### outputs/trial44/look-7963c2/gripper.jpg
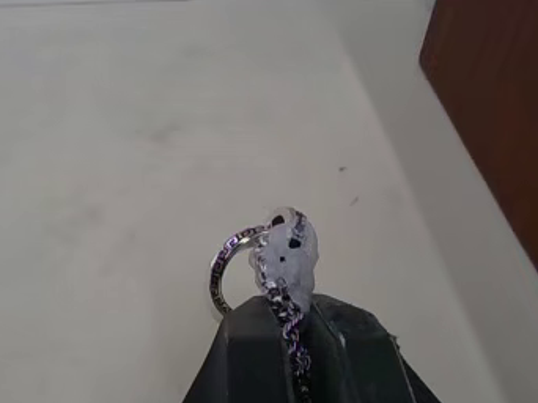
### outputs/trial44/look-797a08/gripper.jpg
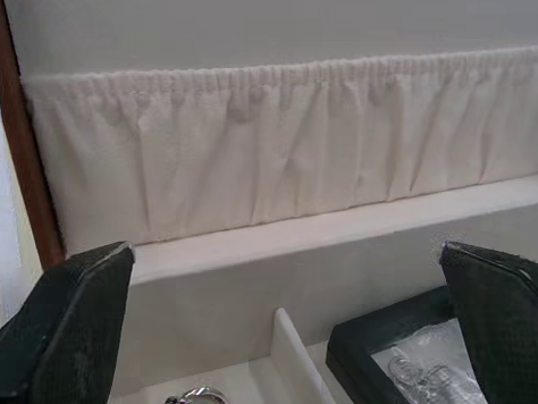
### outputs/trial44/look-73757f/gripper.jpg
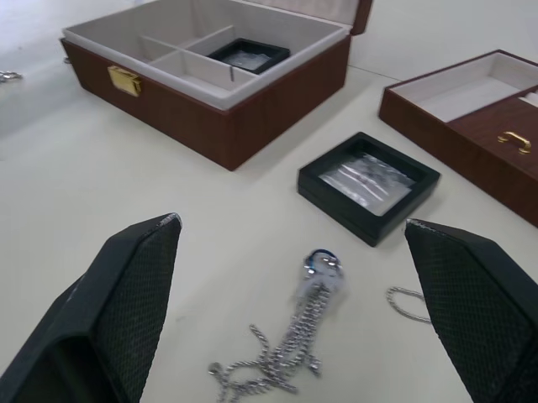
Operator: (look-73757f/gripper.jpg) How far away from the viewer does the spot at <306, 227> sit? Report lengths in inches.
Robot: Somewhere near 8.3 inches.
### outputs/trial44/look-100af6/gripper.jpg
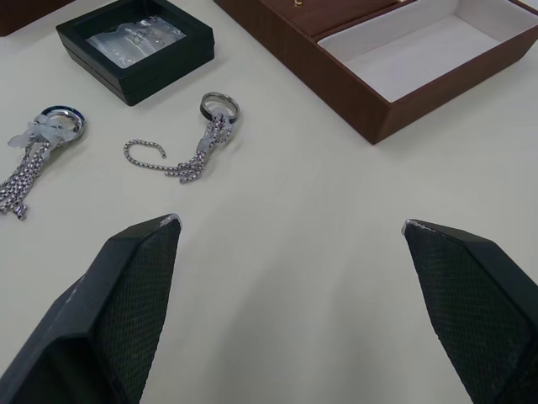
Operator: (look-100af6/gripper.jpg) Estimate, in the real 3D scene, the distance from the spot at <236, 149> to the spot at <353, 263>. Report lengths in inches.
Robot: Just about 3.3 inches.
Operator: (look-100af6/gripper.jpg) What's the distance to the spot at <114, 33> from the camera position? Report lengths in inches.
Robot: About 8.2 inches.
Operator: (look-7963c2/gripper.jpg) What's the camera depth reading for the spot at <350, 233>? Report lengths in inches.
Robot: The camera is 5.9 inches from the spot at <350, 233>.
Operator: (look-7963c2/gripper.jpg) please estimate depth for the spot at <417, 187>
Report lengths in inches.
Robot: Its depth is about 6.5 inches.
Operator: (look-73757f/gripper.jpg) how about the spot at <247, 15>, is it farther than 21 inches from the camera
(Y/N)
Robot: N
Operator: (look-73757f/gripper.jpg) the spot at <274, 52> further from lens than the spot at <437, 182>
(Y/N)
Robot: Y
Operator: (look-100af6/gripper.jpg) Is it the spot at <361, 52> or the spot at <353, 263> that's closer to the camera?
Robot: The spot at <353, 263> is the nearer one.
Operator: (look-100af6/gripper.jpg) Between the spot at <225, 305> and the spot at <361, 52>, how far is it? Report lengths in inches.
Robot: It comes to 7.3 inches.
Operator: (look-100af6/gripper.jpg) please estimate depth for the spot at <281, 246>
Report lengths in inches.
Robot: Depth: 5.7 inches.
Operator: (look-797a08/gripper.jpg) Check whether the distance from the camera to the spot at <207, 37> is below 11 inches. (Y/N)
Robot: Y
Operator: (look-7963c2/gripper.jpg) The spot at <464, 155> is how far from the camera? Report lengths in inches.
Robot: It's 7.0 inches away.
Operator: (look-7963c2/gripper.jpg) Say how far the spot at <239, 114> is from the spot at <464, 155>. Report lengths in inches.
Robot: About 2.5 inches, straight-line.
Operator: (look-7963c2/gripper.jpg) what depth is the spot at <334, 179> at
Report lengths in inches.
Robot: It's roughly 6.5 inches from the lens.
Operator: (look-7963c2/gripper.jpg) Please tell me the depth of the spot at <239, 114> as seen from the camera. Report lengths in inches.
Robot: The depth is 7.1 inches.
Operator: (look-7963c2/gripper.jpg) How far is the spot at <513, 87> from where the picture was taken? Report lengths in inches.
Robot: Around 6.1 inches.
